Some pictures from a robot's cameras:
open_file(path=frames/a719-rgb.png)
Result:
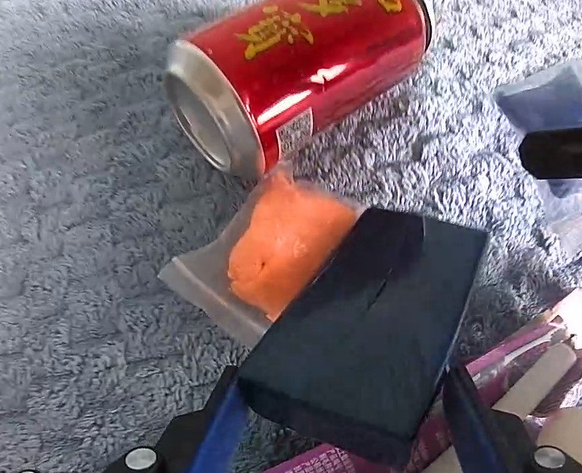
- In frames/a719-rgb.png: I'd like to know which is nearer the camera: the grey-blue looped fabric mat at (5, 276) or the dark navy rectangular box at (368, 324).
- the dark navy rectangular box
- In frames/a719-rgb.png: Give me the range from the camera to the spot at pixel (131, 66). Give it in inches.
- 8 in
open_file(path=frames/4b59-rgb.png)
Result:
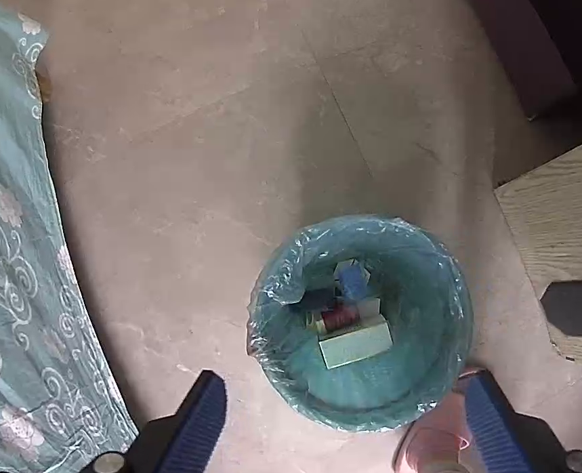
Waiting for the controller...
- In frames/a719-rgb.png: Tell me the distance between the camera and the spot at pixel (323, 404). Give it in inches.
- 4 in
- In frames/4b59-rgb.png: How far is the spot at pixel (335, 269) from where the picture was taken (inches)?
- 25 in
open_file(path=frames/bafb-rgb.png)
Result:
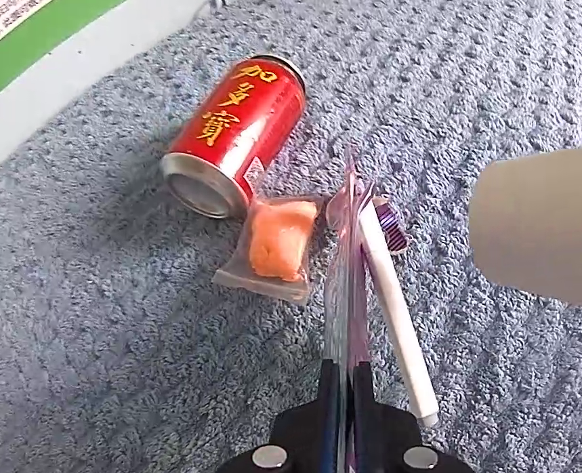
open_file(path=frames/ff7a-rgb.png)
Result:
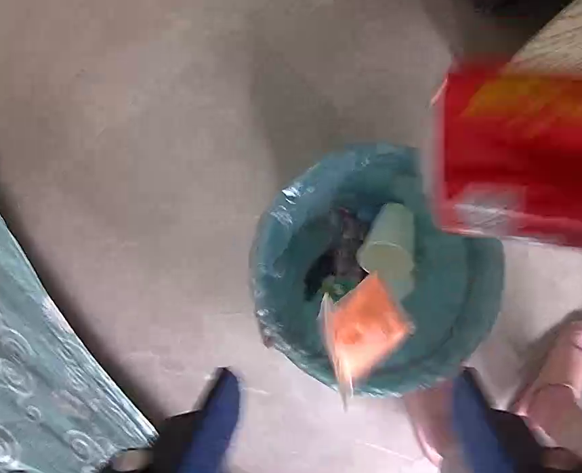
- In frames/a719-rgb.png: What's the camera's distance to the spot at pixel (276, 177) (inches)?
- 6 in
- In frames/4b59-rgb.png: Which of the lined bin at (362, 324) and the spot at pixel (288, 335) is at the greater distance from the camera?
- the lined bin at (362, 324)
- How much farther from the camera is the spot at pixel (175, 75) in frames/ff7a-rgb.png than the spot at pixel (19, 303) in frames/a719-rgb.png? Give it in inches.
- 20 in
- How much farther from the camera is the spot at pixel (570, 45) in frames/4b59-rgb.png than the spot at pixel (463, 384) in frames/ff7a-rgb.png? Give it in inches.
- 16 in
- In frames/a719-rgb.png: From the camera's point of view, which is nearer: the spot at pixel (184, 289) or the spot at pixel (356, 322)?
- the spot at pixel (356, 322)
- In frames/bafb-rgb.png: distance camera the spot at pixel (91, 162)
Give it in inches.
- 14 in
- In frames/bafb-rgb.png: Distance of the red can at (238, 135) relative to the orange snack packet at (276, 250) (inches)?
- 3 in
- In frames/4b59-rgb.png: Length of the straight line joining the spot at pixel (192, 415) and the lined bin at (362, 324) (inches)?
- 22 in
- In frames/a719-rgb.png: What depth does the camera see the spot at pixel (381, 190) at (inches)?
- 7 in
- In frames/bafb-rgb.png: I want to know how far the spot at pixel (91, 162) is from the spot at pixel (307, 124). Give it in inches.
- 8 in
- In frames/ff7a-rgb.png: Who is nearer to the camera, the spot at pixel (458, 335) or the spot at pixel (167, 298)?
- the spot at pixel (458, 335)
